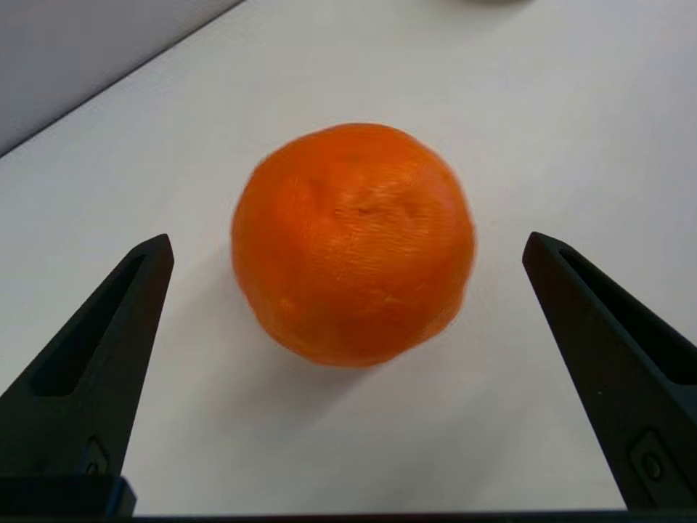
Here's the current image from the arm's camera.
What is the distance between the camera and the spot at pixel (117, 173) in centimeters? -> 19.3
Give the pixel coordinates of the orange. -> (353, 243)
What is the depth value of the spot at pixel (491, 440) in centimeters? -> 18.4
